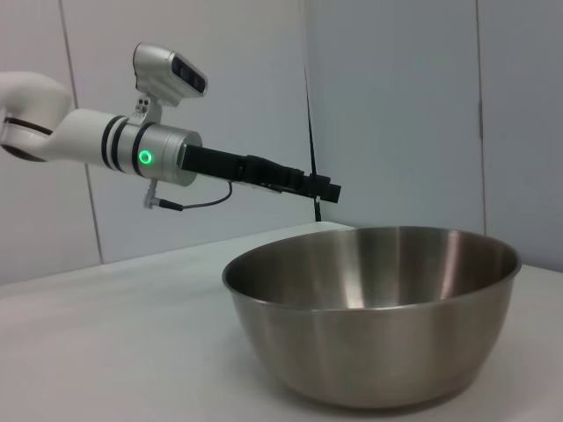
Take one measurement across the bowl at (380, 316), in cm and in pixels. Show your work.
Physical size ~ 19.8 cm
Opposite edges: (242, 323), (505, 313)
Size in the image = sqrt((505 - 242)**2 + (323 - 313)**2) = 263 px
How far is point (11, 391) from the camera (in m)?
0.503
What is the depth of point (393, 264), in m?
0.545
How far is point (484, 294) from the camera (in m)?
0.364
